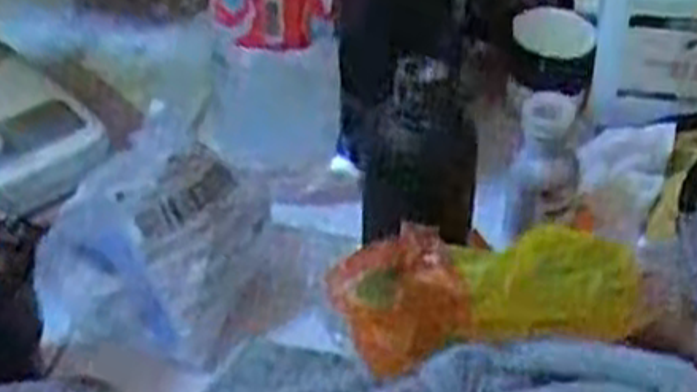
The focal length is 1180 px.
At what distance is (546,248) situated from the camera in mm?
630

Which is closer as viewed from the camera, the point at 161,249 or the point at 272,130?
the point at 161,249

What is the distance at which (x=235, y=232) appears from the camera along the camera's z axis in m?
0.72

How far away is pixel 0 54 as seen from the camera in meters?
0.87

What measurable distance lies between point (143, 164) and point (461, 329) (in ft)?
0.66

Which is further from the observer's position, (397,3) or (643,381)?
(397,3)

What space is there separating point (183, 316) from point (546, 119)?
25.6 cm

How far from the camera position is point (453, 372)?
63.9 centimetres

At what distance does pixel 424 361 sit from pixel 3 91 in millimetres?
382

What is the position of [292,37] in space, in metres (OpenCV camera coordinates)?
(-0.033, -0.097, 0.740)

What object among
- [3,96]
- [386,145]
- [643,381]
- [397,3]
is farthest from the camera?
[3,96]

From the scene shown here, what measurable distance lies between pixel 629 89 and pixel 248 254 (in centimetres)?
31.4

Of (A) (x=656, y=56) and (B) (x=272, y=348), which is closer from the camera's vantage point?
(B) (x=272, y=348)

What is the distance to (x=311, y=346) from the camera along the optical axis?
2.201ft

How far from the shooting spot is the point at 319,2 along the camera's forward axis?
737 mm

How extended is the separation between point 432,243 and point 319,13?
188 mm

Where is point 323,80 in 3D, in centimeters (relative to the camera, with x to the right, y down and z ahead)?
(-1.6, -7.5, 78.0)

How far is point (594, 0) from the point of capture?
900 millimetres

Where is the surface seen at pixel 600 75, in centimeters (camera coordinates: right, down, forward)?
(18.2, -8.8, 84.7)

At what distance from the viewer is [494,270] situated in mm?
632

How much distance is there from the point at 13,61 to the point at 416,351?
397mm

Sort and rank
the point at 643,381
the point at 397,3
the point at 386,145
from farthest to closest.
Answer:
the point at 397,3, the point at 386,145, the point at 643,381

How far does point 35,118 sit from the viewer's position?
807 mm
